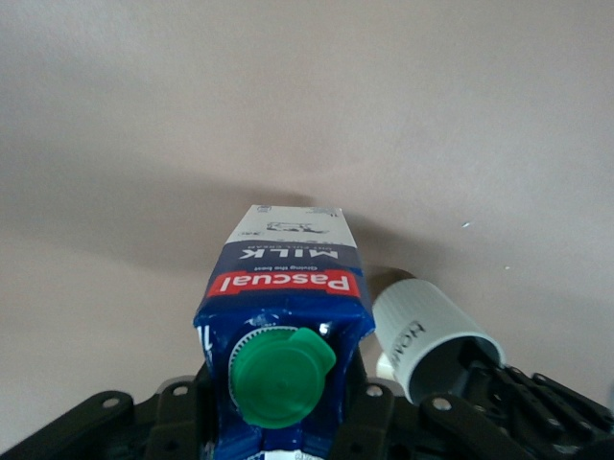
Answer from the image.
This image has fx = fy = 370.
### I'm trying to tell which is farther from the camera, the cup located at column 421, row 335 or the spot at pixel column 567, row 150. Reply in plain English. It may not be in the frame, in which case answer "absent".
It would be the spot at pixel column 567, row 150.

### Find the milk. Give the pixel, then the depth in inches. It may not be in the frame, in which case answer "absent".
column 288, row 287, 5.3 inches

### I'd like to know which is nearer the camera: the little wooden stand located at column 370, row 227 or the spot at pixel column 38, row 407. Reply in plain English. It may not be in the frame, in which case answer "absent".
absent

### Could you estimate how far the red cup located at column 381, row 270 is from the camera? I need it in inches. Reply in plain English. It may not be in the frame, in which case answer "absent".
absent

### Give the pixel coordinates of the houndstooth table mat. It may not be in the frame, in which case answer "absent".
absent

